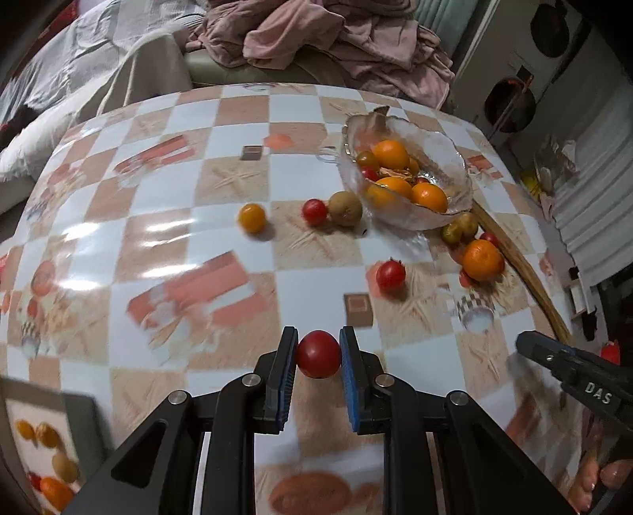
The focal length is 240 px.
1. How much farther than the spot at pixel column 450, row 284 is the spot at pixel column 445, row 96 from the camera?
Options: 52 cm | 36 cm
36 cm
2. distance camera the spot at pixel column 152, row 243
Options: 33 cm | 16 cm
16 cm
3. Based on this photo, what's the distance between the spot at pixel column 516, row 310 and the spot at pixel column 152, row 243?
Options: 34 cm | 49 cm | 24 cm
34 cm
